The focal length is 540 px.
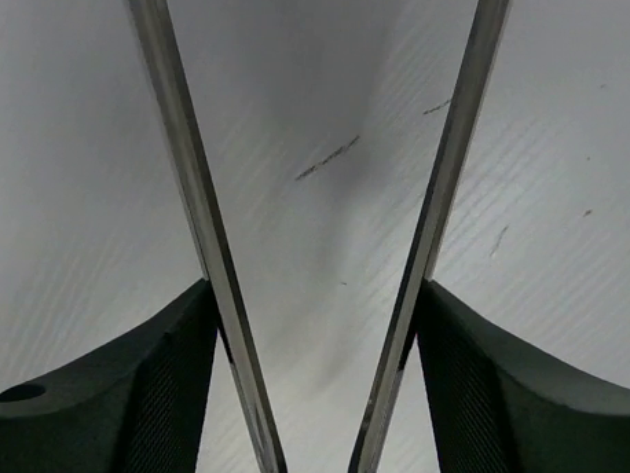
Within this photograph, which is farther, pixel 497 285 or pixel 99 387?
pixel 497 285

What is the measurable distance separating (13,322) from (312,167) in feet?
0.410

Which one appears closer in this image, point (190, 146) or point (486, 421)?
point (486, 421)

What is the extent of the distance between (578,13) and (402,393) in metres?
0.149

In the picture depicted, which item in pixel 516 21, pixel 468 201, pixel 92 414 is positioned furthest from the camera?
pixel 468 201

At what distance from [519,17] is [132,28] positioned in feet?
0.345

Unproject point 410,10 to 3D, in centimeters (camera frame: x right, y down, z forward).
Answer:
(2.6, -6.1, 14.4)

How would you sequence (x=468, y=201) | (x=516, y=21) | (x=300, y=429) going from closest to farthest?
(x=516, y=21) → (x=468, y=201) → (x=300, y=429)

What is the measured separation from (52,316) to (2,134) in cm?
6.9

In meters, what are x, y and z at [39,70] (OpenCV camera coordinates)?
(-0.078, -0.047, 0.153)

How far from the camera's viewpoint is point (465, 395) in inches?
3.93

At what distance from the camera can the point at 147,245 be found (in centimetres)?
18.1

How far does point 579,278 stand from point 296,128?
113mm

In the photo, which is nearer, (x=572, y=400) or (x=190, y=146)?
(x=572, y=400)

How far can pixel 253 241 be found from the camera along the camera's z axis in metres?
0.180

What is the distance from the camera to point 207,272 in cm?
18.4

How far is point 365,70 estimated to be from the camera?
152mm

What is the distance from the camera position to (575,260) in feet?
0.604

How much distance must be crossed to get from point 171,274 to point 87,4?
3.42 inches

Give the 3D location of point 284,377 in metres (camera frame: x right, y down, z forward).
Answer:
(-0.012, 0.055, 0.211)

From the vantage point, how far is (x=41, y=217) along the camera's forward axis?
6.93 inches

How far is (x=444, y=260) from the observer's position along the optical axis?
184mm

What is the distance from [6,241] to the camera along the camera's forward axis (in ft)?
0.592
